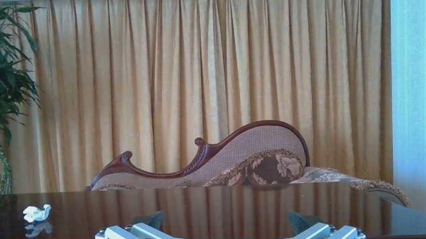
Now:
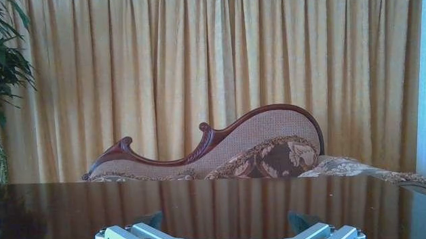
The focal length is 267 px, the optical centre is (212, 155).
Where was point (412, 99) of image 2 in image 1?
[389, 114]
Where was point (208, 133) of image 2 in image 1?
[203, 147]
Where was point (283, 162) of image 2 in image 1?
[272, 173]
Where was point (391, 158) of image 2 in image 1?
[372, 168]
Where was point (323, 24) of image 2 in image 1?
[306, 47]
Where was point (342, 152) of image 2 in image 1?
[327, 164]
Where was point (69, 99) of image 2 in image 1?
[71, 116]
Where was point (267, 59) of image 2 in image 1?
[256, 79]
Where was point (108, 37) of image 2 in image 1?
[108, 58]
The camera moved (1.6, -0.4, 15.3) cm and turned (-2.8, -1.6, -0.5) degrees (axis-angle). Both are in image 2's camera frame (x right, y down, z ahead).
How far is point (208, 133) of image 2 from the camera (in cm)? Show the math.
Same point in image 1: (203, 147)
Lens distortion: small
With the camera's turn undone = (203, 147) rotated by (2.8, 1.6, 0.5) degrees = (211, 134)
Shift in x = 211 - 208 = 3 px, too small to triangulate
Estimated depth ≈ 186.8 cm
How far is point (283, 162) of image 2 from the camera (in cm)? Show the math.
Same point in image 1: (272, 173)
Lens distortion: small
With the camera's turn undone = (272, 173) rotated by (2.8, 1.6, 0.5) degrees = (280, 161)
Shift in x = 280 - 283 = -3 px, too small to triangulate
Estimated depth ≈ 154.4 cm
